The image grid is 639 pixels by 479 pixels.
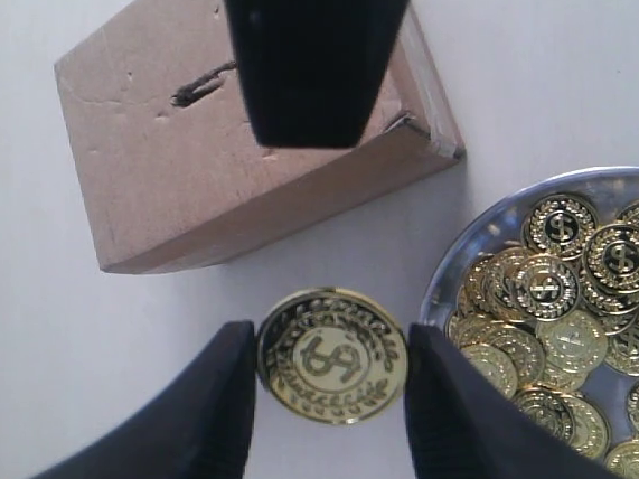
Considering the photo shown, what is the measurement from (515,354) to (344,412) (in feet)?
0.642

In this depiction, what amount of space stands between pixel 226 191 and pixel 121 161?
7.6 cm

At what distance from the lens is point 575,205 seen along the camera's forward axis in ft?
0.910

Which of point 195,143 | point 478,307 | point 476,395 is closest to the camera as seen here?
point 476,395

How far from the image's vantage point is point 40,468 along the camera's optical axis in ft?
1.650

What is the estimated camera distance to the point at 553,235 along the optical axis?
0.283 metres

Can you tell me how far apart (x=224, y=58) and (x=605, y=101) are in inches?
7.67

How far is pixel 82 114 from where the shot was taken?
12.62 inches

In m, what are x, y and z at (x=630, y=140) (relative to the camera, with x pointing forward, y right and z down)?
(0.274, 0.156, -0.050)

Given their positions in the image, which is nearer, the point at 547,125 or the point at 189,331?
the point at 547,125

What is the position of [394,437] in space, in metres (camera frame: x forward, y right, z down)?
(0.337, 0.045, 0.118)

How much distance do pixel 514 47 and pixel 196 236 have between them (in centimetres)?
20.2

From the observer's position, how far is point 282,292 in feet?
1.238

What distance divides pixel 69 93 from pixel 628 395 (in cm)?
34.4

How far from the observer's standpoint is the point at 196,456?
0.238ft

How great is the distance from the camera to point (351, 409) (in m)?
0.127

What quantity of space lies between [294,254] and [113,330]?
18.6 centimetres

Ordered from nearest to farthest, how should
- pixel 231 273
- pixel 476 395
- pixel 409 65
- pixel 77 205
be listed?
pixel 476 395, pixel 409 65, pixel 231 273, pixel 77 205

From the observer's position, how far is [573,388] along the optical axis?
0.938ft

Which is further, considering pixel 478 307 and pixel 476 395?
pixel 478 307

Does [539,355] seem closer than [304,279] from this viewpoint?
Yes

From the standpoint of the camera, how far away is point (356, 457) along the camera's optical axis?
34.9 centimetres

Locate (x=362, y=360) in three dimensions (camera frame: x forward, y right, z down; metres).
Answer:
(0.122, 0.009, 0.027)
